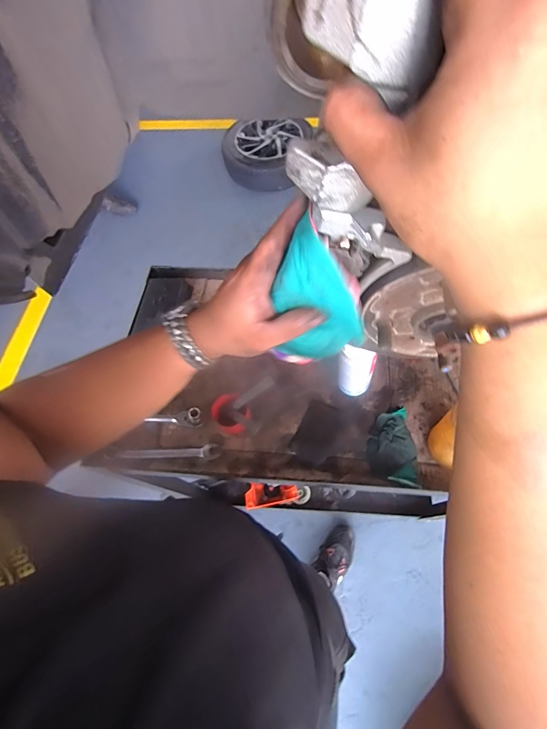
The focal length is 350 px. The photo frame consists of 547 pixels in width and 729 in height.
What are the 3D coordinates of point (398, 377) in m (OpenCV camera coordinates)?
(0.255, 0.024, 0.698)

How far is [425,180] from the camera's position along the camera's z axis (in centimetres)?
11.4

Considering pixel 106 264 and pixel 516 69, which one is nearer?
pixel 516 69

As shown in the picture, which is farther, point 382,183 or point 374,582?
point 374,582

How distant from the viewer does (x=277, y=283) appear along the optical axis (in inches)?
11.41

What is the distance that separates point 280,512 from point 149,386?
1.131 meters

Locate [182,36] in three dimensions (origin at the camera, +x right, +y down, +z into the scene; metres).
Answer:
(-0.102, -0.380, 0.400)

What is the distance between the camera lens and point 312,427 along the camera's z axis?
0.677 meters

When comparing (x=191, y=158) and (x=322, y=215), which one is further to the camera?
(x=191, y=158)

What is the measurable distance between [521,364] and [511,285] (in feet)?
0.096

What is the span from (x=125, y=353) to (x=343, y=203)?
0.857ft

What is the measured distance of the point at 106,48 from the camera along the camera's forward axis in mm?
384

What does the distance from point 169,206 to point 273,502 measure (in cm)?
189.0

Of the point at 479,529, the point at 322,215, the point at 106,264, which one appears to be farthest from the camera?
the point at 106,264

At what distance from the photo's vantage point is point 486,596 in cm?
15.2

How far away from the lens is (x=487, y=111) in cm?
9.3

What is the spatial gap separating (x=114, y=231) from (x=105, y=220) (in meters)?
0.122

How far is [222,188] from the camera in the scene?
2207 millimetres

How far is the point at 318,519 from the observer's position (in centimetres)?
133.7

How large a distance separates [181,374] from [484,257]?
0.960 feet

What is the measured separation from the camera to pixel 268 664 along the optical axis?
29.9 cm

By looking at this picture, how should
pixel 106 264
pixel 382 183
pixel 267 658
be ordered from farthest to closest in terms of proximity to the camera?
pixel 106 264, pixel 267 658, pixel 382 183

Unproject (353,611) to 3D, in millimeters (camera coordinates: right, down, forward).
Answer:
(279, 828, 1224)
